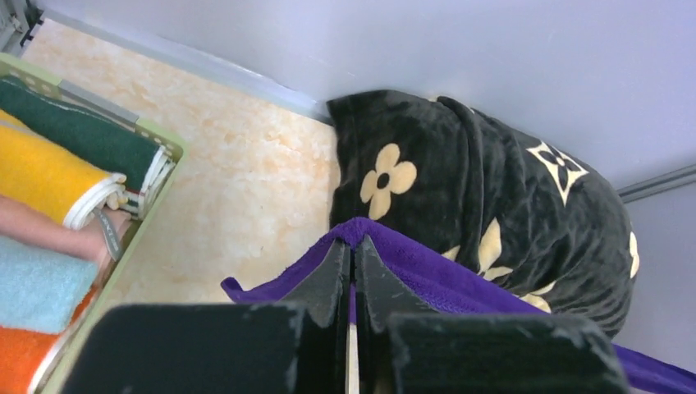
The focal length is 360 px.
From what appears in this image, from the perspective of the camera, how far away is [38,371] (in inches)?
11.29

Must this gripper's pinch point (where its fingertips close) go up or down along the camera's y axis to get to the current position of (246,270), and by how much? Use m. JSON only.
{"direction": "down", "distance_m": 0.080}

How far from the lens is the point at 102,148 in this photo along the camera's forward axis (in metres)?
0.369

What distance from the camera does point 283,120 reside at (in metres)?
0.598

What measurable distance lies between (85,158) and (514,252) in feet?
1.786

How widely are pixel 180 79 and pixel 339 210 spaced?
0.314 meters

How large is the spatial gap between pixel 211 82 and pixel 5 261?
1.214 ft

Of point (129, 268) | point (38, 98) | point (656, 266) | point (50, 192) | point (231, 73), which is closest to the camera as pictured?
point (50, 192)

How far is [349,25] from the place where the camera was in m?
0.507

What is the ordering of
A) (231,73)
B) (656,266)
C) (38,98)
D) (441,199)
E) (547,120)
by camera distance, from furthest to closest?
1. (656,266)
2. (547,120)
3. (231,73)
4. (441,199)
5. (38,98)

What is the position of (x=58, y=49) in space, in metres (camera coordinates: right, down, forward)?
(-0.396, -0.197, 0.470)

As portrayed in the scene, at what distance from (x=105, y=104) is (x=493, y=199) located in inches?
19.59

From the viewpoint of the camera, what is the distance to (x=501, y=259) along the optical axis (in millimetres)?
513

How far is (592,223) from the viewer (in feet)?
1.888

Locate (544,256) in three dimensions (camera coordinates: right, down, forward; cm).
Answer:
(29.9, 9.3, 55.2)

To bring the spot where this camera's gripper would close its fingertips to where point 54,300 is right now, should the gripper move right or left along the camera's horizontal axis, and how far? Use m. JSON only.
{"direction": "left", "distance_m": 0.239}

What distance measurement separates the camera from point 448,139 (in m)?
0.522

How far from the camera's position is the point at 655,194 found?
32.22 inches

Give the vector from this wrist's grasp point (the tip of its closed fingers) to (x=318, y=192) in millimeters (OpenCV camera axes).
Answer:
(-57, -27, 431)

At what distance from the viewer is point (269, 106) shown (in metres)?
0.594

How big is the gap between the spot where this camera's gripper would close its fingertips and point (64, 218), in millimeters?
310

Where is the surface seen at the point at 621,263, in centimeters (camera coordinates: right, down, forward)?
(47.2, 11.6, 61.7)

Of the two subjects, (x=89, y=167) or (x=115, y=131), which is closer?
(x=89, y=167)

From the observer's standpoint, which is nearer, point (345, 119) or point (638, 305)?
point (345, 119)

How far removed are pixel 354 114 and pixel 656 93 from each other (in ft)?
1.677

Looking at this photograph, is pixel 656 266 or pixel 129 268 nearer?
pixel 129 268

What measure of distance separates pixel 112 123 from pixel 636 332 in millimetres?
1047
